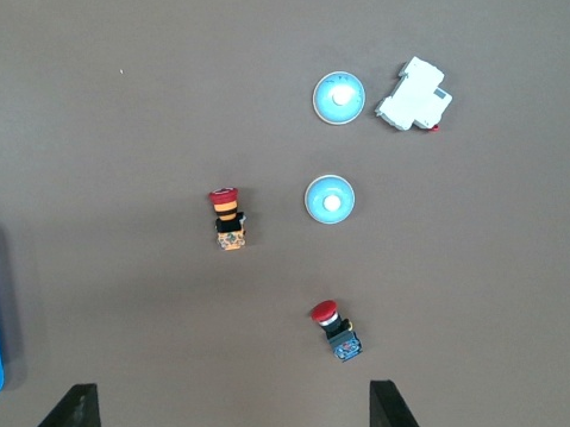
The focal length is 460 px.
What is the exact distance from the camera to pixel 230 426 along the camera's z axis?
0.67 m

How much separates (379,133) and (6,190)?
0.51 m

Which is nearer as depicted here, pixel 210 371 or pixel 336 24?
pixel 336 24

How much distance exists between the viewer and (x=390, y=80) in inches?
22.98

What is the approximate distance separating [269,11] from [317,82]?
10.5 cm

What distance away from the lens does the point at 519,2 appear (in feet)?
1.86

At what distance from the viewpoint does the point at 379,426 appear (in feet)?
0.46

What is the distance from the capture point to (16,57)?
22.98 inches

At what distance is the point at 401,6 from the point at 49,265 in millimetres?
577

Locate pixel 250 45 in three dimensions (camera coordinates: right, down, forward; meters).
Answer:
(-0.044, -0.210, 0.579)

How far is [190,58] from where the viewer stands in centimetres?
58.2

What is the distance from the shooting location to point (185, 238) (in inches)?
24.43

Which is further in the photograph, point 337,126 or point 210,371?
point 210,371

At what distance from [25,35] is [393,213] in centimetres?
53.0

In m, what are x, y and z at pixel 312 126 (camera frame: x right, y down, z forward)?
(0.034, -0.111, 0.595)

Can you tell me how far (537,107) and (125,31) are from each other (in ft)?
1.72

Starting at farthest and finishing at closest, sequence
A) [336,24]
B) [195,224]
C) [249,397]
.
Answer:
[249,397]
[195,224]
[336,24]

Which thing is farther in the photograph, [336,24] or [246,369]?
[246,369]

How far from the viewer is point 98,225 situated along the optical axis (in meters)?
0.62

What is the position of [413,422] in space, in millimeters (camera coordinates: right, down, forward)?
(34, 55, 121)

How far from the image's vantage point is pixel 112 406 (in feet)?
2.18

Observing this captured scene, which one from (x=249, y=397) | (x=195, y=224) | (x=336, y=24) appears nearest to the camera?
(x=336, y=24)

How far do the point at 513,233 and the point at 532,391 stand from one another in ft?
0.76
